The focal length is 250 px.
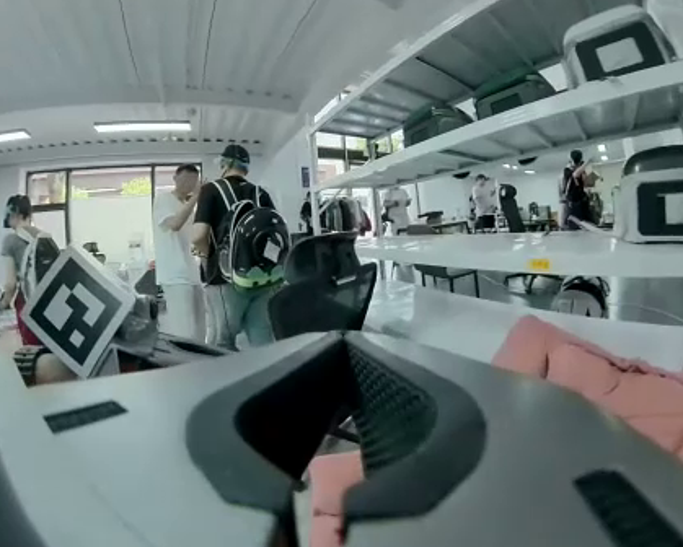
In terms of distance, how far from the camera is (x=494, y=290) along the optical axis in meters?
2.38

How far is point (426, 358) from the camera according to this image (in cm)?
9.1

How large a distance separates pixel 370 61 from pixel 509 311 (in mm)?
2179

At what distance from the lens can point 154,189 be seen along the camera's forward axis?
3687 millimetres

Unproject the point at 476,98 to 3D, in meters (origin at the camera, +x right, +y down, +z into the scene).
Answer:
(0.534, -0.653, 0.717)

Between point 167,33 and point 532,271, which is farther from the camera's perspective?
point 167,33

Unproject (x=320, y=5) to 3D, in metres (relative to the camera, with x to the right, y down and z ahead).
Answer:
(-0.188, -2.026, 1.192)

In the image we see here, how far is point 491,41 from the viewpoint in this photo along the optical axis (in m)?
0.59

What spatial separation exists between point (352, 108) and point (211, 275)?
1.31 m

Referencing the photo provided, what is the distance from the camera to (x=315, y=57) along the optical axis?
1889mm

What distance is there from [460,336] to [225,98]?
3302 mm

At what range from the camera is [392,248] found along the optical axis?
110.8 centimetres

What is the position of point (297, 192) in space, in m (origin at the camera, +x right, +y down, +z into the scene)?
(-0.894, -1.586, 4.688)

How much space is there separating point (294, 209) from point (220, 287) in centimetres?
354.7

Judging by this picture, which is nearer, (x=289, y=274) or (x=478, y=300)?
(x=289, y=274)

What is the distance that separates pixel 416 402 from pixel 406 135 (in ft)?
4.16

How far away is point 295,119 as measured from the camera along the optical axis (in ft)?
9.73

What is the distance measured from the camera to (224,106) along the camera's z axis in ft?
7.84

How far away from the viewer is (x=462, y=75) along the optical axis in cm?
86.8

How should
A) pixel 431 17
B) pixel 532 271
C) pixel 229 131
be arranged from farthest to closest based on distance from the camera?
pixel 229 131
pixel 431 17
pixel 532 271

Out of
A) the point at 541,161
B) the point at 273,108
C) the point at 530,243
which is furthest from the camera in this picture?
the point at 541,161

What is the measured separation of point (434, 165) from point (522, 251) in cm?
71.0

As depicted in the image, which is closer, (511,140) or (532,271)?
(532,271)
